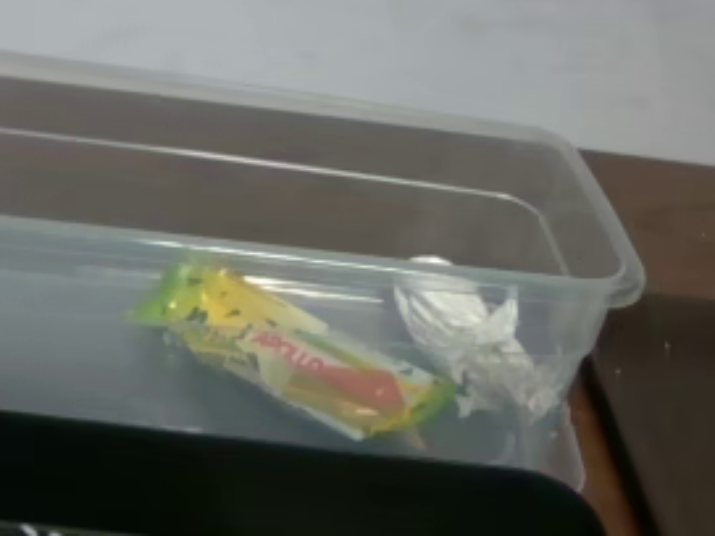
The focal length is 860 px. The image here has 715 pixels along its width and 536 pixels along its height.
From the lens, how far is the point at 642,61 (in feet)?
1.954

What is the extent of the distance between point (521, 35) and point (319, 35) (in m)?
0.139

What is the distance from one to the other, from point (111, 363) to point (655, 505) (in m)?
0.208

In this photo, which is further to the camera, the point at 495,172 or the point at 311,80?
the point at 311,80

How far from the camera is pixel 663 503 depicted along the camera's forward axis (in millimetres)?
328

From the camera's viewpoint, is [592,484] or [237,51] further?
[237,51]

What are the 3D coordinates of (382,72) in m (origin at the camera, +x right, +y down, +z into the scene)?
(0.018, -0.136, 0.593)

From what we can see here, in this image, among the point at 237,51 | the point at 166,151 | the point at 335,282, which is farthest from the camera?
the point at 237,51

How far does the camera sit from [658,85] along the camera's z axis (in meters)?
0.606

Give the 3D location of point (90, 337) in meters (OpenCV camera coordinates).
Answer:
(-0.082, 0.022, 0.272)

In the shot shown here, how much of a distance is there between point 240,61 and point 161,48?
52 mm

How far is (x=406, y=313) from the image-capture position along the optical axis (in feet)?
0.879

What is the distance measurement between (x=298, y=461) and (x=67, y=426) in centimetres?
7.1

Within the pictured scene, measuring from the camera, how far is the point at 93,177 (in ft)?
1.227

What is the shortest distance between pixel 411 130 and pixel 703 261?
0.801 ft

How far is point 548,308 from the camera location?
269 millimetres

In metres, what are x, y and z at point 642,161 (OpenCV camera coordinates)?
(0.216, -0.080, 0.631)

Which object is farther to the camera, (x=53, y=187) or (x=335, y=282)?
(x=53, y=187)

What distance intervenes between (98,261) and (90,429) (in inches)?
2.14

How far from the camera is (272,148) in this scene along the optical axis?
371mm

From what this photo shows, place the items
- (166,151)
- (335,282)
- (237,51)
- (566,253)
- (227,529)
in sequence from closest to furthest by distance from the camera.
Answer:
(335,282) → (227,529) → (566,253) → (166,151) → (237,51)

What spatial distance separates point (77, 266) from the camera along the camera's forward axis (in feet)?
0.842

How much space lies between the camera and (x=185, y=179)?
37.6 centimetres
